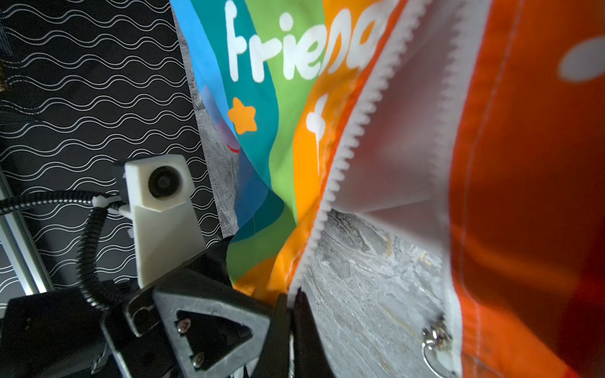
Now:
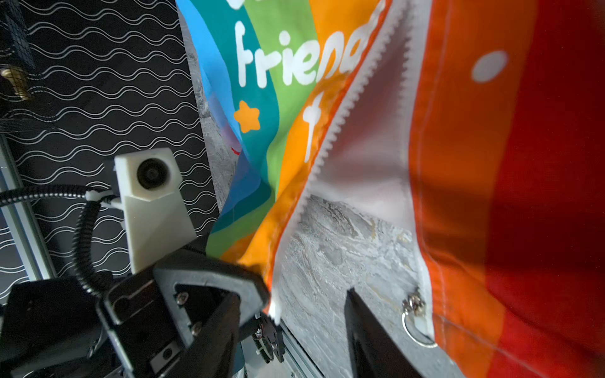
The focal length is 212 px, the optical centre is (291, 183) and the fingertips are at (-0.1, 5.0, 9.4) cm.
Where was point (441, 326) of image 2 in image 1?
[472, 368]
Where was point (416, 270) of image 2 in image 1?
[442, 298]
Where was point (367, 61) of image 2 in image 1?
[386, 55]
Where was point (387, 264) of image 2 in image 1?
[404, 285]
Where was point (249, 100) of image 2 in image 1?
[243, 97]
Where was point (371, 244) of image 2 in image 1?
[386, 262]
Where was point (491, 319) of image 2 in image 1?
[541, 370]
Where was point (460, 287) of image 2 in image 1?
[502, 328]
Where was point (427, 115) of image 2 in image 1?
[483, 122]
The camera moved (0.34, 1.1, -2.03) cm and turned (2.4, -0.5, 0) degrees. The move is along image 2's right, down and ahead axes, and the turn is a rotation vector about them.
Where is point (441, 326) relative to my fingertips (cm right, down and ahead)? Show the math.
Match in image 1: (472, 368)
Lens distortion: small
Without the rotation = (472, 368) rotated by (-2.4, 0.5, 0) degrees = (482, 386)
Disparity in y = 386 − 326 = 60 px
Pixels from centre = 386 − 183 = 203 px
Depth = (focal length × move down − pixels from centre × move ahead) ÷ disparity = (212 × 1.1 − 203 × (-2.03)) ÷ 60 = (233.2 − (-412.09)) ÷ 60 = 645.29 ÷ 60 = 10.8 cm
Right of the camera ≈ 7.7 cm
Down from the camera ≈ 6.9 cm
Offset = (right, down, depth) − fingertips = (7.7, 6.9, 10.8) − (-0.1, 5.0, 9.4) = (7.8, 1.9, 1.4) cm
Between the fingers? no
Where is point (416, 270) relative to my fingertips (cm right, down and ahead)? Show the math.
Match in image 1: (442, 298)
Lens distortion: small
Without the rotation = (442, 298) rotated by (-2.4, 0.5, 0) degrees = (449, 311)
Disparity in y = 311 − 270 = 41 px
Pixels from centre = 311 − 183 = 128 px
Depth = (focal length × move down − pixels from centre × move ahead) ÷ disparity = (212 × 1.1 − 128 × (-2.03)) ÷ 41 = (233.2 − (-259.84)) ÷ 41 = 493.04 ÷ 41 = 12.0 cm
Right of the camera ≈ 7.1 cm
Down from the camera ≈ 4.6 cm
Offset = (right, down, depth) − fingertips = (7.1, 4.6, 12.0) − (-0.1, 5.0, 9.4) = (7.2, -0.4, 2.6) cm
Between the fingers? no
